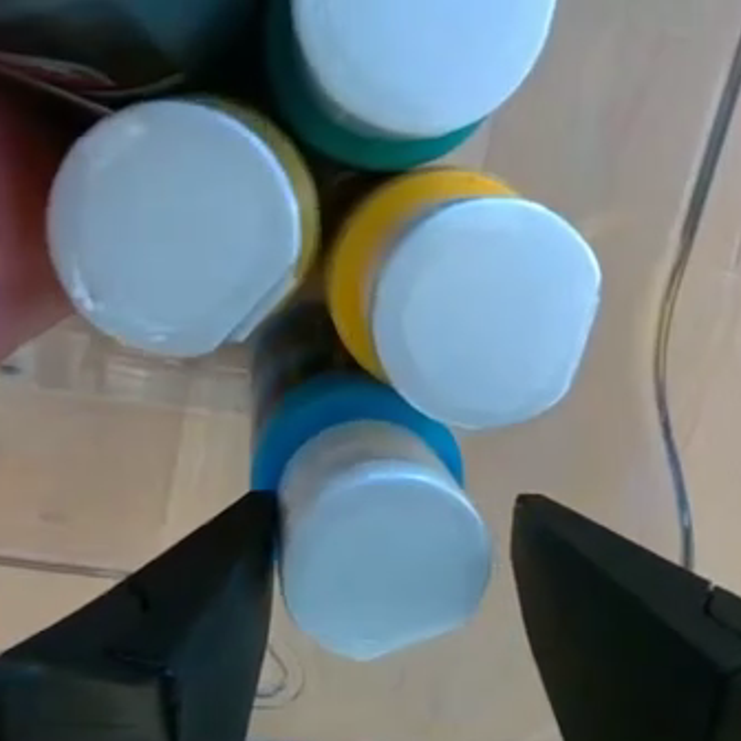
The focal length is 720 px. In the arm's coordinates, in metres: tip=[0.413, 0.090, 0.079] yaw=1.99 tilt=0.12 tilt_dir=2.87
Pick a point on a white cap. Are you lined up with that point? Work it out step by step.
White cap: pixel (376, 537)
Spot straight below the gripper: (392, 524)
Gap right in the picture ~ -0.006 m
Gap up in the picture ~ 0.009 m
Picture right, in the arm's axes = (cos(yaw), sin(yaw)) = (cos(1.99), sin(1.99)) = (-0.407, 0.913)
Picture up, in the arm's axes = (-sin(yaw), cos(yaw)) = (-0.913, -0.407)
Move = gap right * picture right + gap up * picture up = -0.006 * (-0.407, 0.913) + 0.009 * (-0.913, -0.407) = (-0.006, -0.009) m
Target = tip + move = (0.413, 0.090) + (-0.006, -0.009) = (0.407, 0.081) m
Distance to move = sqrt((-0.006)**2 + (-0.009)**2) = 0.011 m
Lined up (within 0.02 m)? 0.011 < 0.02, so yes
